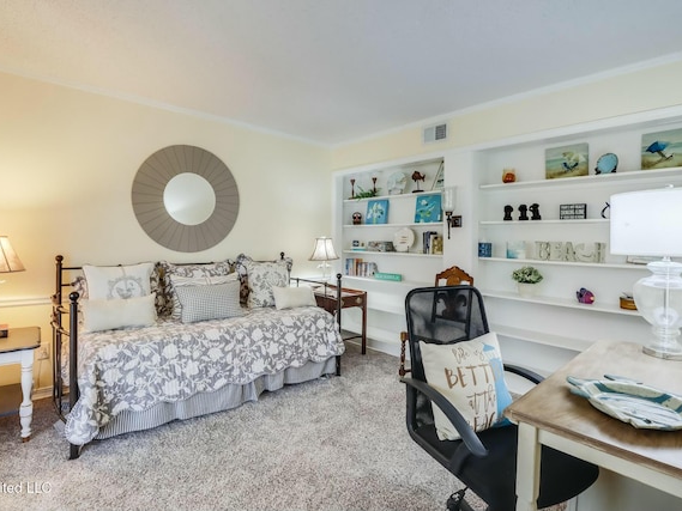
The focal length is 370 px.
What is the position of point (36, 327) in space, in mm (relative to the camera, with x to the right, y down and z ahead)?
(-2210, 522, 2623)

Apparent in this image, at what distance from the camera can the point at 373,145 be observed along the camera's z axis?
4299mm

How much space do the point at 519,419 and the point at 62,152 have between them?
138 inches

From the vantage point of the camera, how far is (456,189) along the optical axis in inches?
138

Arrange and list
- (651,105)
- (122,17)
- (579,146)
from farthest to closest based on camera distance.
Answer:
(579,146), (651,105), (122,17)

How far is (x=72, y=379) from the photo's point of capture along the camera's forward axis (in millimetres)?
2096

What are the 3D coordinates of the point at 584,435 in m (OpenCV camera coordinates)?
(0.63, 0.47, 0.99)

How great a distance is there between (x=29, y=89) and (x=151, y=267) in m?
1.59

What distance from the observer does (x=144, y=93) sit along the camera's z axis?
309cm

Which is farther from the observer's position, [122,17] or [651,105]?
[651,105]

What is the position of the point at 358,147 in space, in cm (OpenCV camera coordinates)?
(21, -130, 447)

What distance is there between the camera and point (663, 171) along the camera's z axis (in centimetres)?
258

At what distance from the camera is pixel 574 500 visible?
1.55 metres

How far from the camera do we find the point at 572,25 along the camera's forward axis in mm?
2158

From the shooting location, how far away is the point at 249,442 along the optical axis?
2.26 meters

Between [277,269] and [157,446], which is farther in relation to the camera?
[277,269]

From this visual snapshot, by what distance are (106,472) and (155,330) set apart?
0.87 m

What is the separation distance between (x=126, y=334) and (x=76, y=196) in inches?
53.1

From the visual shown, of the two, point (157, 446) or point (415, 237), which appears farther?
point (415, 237)

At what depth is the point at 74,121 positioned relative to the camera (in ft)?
9.59

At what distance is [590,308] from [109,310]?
3.48 meters

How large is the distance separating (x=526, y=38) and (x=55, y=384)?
392cm

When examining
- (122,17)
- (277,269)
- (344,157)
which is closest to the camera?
(122,17)
